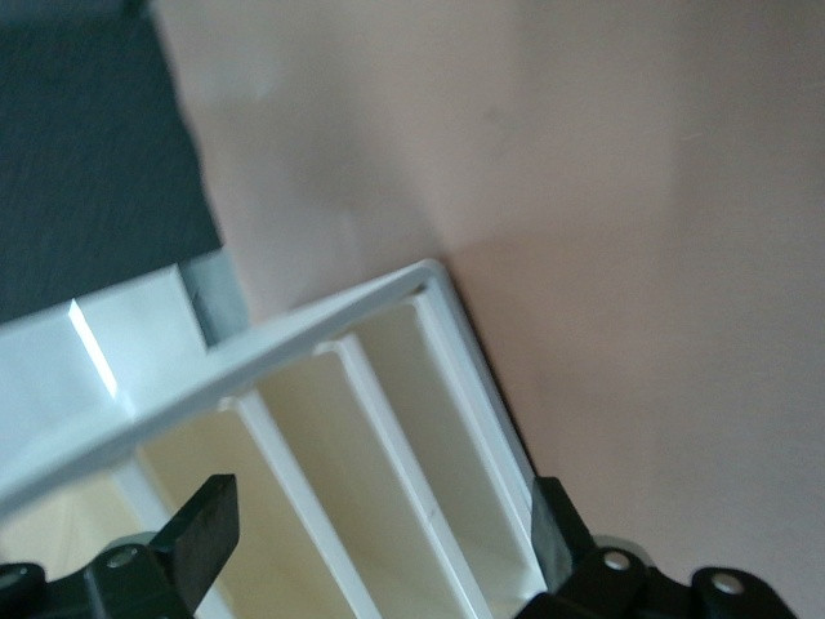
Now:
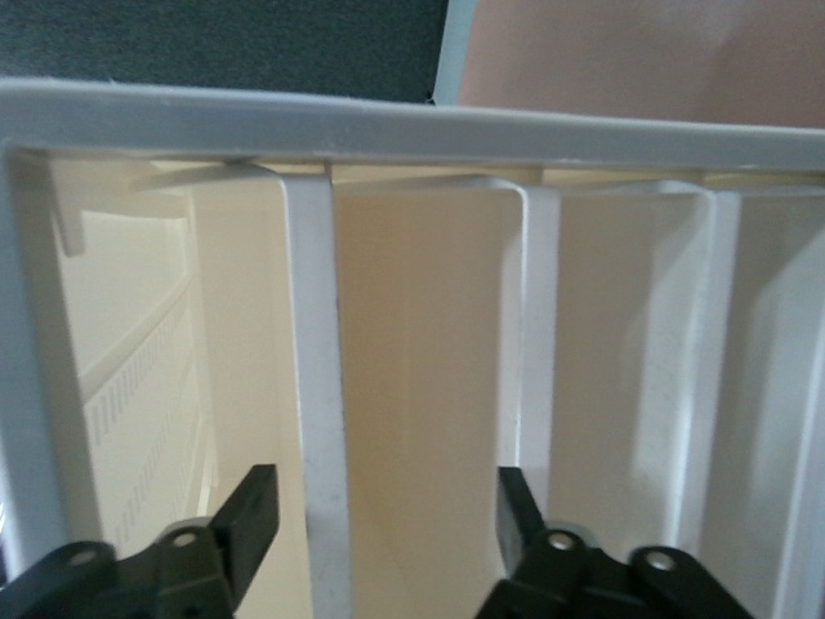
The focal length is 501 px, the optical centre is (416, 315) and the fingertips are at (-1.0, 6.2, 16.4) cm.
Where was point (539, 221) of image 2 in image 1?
[254, 413]
